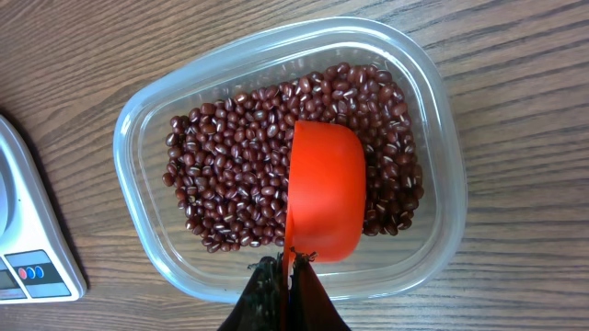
Question: Pixel column 271, row 222 from pixel column 427, row 297, distance? I need it in centimeters.
Answer: about 11.5 centimetres

Question: Which is at a greater distance from the camera, pixel column 336, row 62 or pixel column 427, row 297?
Answer: pixel column 427, row 297

Question: Find the real distance, not the image one, between pixel column 372, row 146 and pixel column 38, row 82. I need it in centimeters.
Answer: about 29.5 centimetres

Question: i need the depth for pixel column 38, row 82
I need it in centimeters.
Answer: about 26.2 centimetres

Question: What's the z-distance of pixel column 372, row 146 from the camera? I need it in centimeters.
Answer: about 15.0 centimetres

